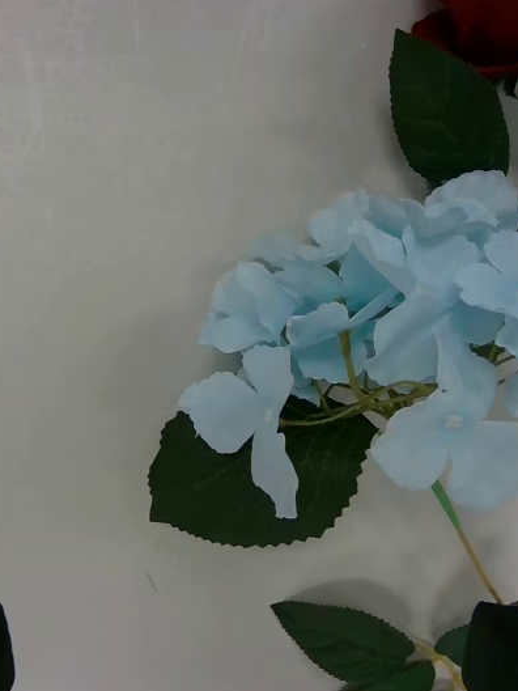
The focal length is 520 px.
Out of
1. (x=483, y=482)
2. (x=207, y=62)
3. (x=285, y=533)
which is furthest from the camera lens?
(x=207, y=62)

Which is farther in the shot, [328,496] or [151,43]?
[151,43]

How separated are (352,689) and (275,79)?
0.31 meters

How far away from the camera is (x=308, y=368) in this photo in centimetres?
19.6

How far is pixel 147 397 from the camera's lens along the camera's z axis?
0.784 ft

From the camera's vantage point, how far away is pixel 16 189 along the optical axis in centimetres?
22.0

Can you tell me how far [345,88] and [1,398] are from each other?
213 mm

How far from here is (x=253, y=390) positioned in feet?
0.64

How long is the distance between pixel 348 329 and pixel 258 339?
35 millimetres

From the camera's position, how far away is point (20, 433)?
22.9 centimetres

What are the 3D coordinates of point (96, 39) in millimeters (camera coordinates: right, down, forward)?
(-70, -132, 222)

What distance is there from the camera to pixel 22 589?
0.773 feet

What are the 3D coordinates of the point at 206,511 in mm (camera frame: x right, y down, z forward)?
(-22, 70, 213)

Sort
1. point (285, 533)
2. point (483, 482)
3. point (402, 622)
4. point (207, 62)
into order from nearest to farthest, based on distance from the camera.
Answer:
point (483, 482)
point (285, 533)
point (207, 62)
point (402, 622)

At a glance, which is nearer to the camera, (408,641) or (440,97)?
(440,97)

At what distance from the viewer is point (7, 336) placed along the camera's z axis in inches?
8.85

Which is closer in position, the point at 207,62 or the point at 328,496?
the point at 328,496

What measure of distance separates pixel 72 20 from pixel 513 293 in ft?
0.69

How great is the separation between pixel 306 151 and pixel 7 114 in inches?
5.21

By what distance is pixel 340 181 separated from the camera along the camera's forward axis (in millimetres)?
247

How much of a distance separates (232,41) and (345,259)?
125mm

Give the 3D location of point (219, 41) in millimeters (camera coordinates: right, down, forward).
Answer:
(-18, -135, 231)

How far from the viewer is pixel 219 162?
0.24m
